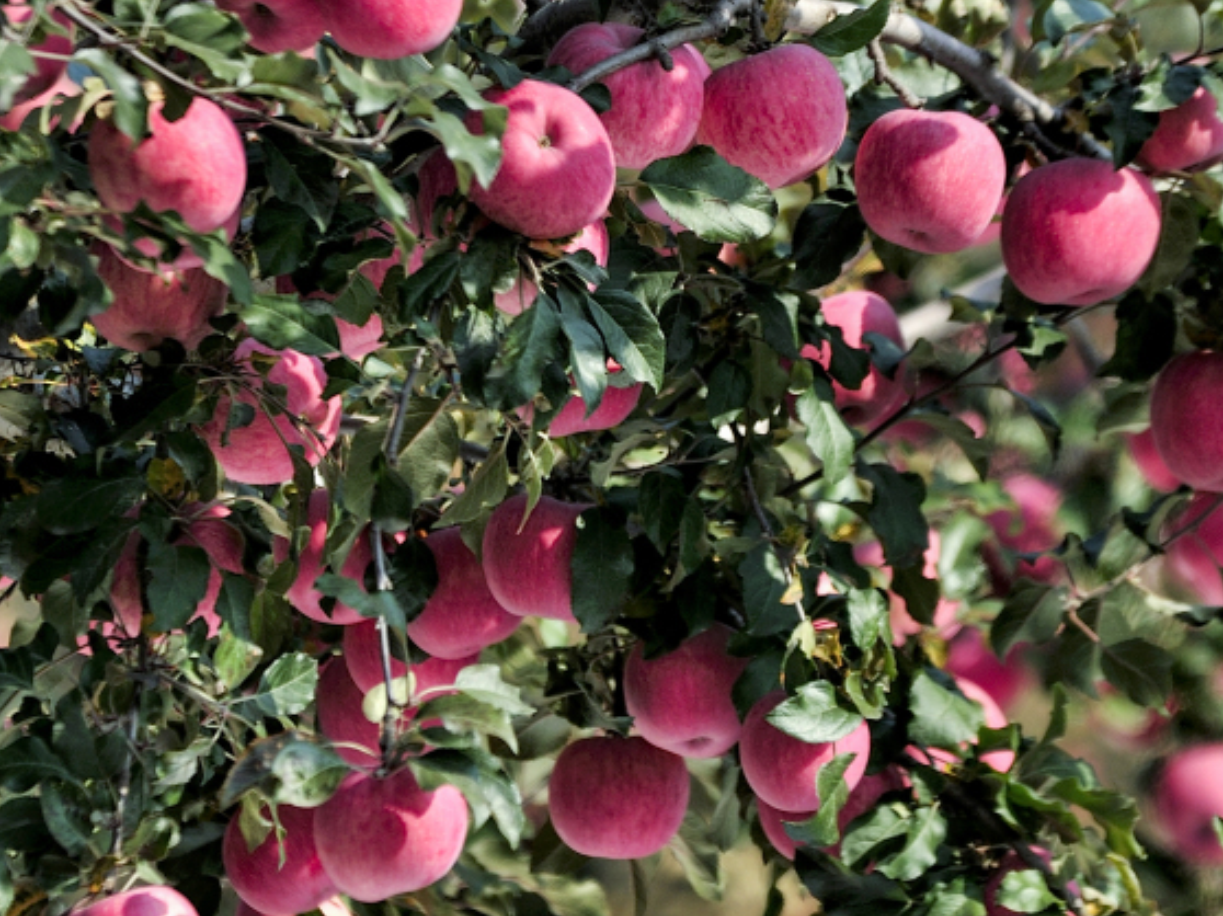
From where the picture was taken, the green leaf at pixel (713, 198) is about 1.3 metres away.
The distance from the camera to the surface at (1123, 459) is 1.9 metres.
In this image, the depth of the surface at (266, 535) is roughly 1.4 metres.
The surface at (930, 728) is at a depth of 1.5 metres.
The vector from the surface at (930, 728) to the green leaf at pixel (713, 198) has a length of 0.3 metres.
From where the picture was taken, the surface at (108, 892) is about 1.4 metres away.
